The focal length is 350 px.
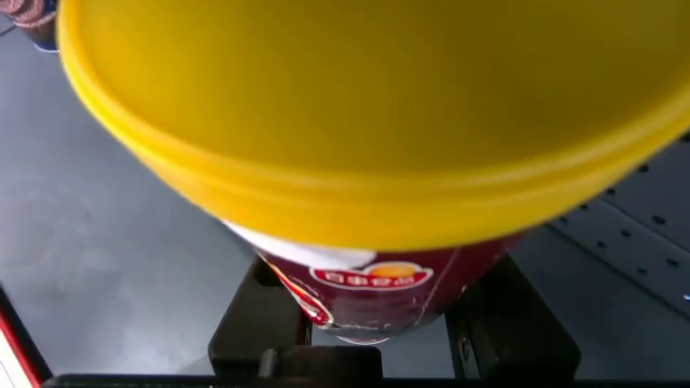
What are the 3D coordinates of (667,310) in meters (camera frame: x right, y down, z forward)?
(0.191, 0.069, 0.207)

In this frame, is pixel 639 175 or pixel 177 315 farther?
pixel 177 315

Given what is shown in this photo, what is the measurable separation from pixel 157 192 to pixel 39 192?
3.92 inches

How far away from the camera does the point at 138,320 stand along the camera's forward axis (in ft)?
0.760

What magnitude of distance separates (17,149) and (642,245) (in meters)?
0.458

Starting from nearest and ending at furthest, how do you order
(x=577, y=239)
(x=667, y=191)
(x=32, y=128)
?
(x=667, y=191) → (x=577, y=239) → (x=32, y=128)

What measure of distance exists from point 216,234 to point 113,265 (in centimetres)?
7.4

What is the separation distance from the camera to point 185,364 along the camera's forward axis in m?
0.217

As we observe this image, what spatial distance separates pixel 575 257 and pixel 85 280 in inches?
12.87

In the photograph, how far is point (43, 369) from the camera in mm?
226

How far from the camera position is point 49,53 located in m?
0.360

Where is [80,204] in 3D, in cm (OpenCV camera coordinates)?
(-20.1, 0.8, 27.6)

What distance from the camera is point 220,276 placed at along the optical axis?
0.240m

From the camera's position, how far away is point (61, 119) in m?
0.318

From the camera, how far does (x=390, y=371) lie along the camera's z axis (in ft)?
0.678

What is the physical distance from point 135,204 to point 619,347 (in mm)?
332

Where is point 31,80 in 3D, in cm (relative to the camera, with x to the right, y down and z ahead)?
(-29.6, -10.9, 34.4)

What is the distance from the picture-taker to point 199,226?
25.8cm

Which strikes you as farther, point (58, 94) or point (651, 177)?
point (58, 94)

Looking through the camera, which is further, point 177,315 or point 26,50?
point 26,50

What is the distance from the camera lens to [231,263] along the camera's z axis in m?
0.243

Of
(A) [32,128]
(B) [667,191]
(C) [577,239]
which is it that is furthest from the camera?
(A) [32,128]

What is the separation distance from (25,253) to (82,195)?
5.4 cm
